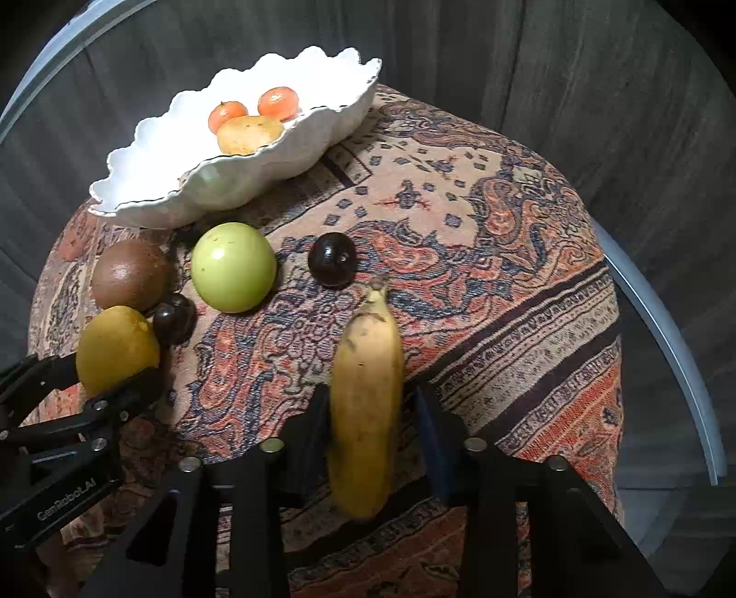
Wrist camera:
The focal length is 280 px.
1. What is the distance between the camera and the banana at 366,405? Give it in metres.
0.103 metres from the camera.
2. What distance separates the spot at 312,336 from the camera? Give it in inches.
5.6 inches.
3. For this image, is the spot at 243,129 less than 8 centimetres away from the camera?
no
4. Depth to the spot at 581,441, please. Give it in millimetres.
Close to 107 millimetres.
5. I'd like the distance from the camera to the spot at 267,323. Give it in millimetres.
146 millimetres.
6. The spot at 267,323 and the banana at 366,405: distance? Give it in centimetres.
Best guess: 7.5 centimetres.
